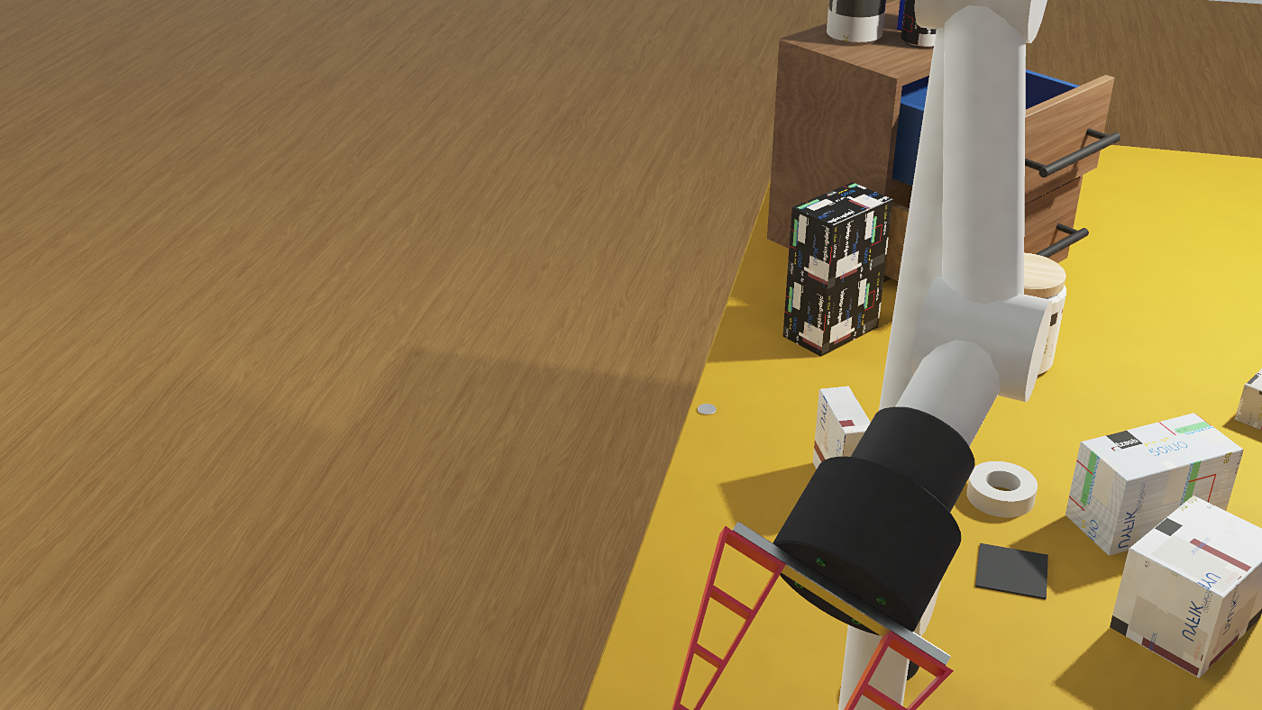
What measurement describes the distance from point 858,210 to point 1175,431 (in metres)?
0.399

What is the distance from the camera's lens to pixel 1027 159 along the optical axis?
4.952ft

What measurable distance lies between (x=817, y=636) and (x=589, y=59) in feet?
12.850

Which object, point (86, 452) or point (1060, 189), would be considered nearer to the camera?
point (1060, 189)

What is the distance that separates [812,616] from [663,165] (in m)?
3.009

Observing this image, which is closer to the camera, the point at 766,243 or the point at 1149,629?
the point at 1149,629

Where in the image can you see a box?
(1192, 586)

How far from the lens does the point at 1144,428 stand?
1.272 meters

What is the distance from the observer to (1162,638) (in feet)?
3.714

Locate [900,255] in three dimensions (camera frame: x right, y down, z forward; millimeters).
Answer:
(318, -117, 1645)

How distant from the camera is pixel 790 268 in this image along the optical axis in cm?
152.3

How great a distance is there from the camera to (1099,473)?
1.238 metres

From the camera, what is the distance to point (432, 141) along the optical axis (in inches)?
166.60

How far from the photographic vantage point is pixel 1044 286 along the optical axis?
1442mm

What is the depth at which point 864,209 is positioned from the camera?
1.482 metres

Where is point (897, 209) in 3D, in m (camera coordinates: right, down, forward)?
(0.310, -0.169, 1.624)

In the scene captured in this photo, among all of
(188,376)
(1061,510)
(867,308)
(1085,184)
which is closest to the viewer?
(1061,510)

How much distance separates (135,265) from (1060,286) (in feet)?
8.859
